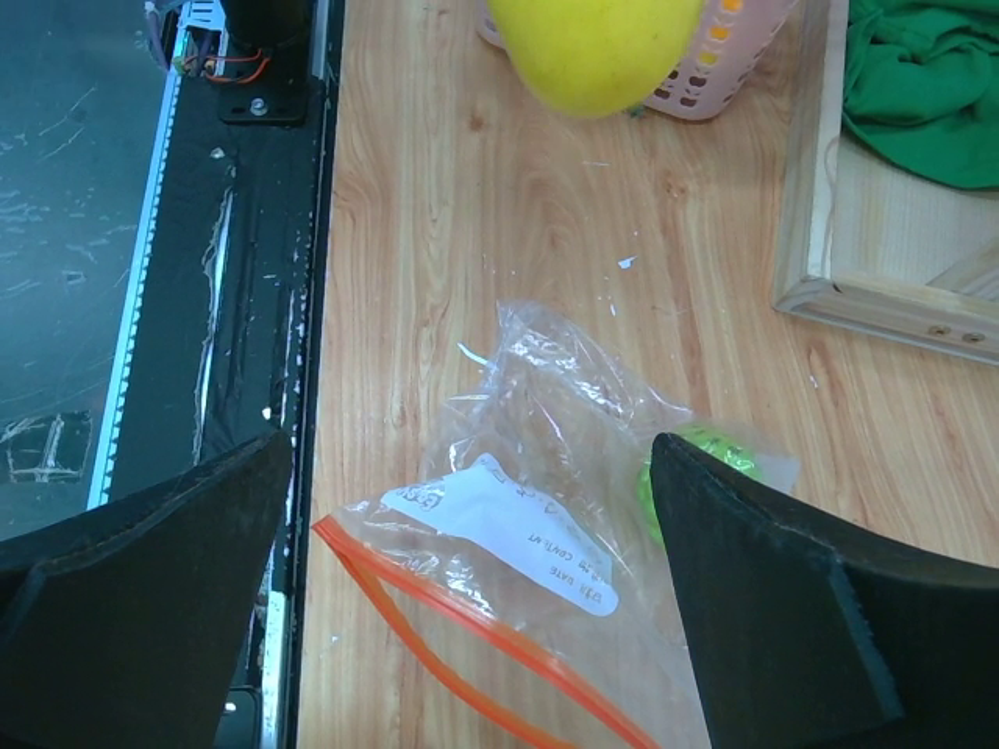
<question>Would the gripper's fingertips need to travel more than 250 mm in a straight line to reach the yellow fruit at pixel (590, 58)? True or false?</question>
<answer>False.</answer>
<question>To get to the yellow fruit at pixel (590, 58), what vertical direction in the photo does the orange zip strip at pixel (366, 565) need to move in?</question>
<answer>Up.</answer>
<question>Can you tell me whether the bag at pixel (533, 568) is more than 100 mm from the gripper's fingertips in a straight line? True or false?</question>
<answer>True.</answer>
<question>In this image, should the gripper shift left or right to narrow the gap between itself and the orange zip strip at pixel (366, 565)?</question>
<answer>Left.</answer>
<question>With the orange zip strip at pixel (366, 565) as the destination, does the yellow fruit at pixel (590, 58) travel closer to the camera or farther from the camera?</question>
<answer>Farther.</answer>
